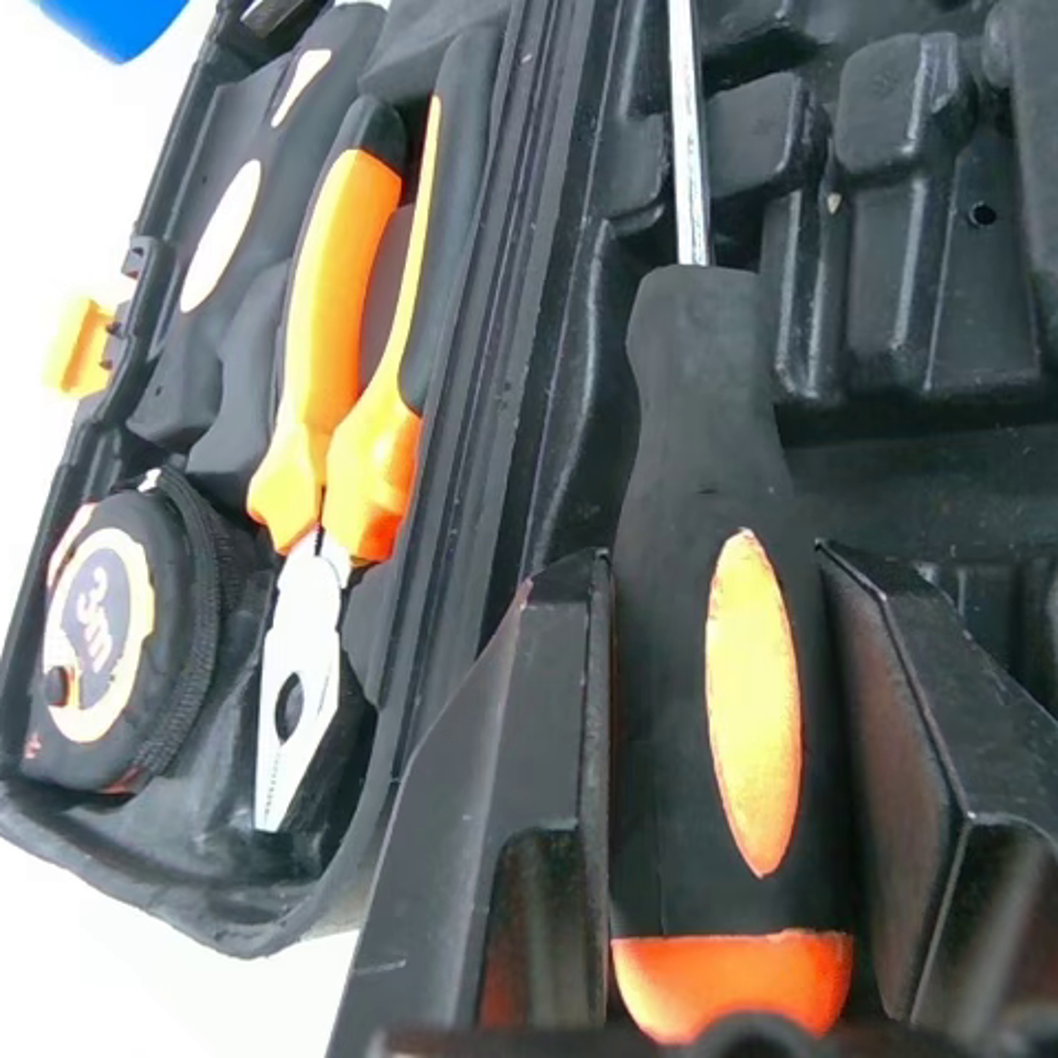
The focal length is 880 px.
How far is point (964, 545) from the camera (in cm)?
10.7
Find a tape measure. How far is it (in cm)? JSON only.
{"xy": [146, 567], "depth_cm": 16.0}
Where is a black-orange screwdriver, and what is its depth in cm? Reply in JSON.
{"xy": [730, 891], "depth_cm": 7.1}
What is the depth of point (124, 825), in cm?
15.6
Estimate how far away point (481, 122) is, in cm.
15.1
